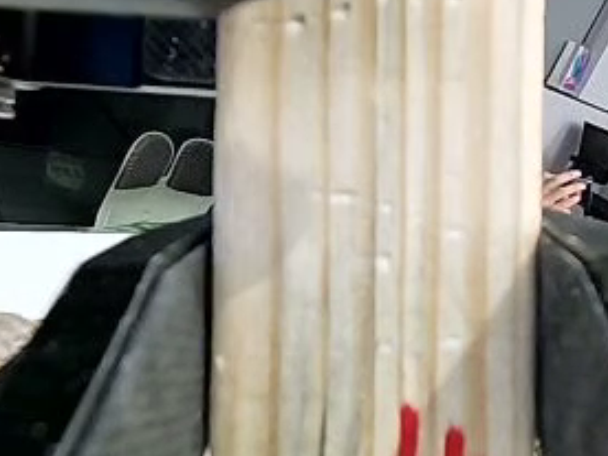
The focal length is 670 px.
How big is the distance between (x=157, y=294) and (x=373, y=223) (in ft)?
0.087

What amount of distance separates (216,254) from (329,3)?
34 mm

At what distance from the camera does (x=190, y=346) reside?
83 millimetres

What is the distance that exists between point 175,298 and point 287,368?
0.056ft

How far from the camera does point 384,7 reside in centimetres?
8.0

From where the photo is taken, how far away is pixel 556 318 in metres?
0.079

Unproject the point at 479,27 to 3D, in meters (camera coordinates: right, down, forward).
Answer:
(0.022, -0.025, 0.081)

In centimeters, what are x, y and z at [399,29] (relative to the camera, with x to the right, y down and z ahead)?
(1.2, -2.5, 8.0)

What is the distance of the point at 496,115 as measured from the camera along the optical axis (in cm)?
8.2

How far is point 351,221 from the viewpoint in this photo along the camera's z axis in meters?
0.082

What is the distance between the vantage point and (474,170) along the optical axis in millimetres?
82

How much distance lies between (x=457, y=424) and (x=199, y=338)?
0.034 meters

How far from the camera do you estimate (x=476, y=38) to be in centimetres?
8.1

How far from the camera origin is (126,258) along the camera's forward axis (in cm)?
8.0

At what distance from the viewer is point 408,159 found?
8.1cm

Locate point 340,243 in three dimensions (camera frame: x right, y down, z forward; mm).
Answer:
(5, 2, 82)
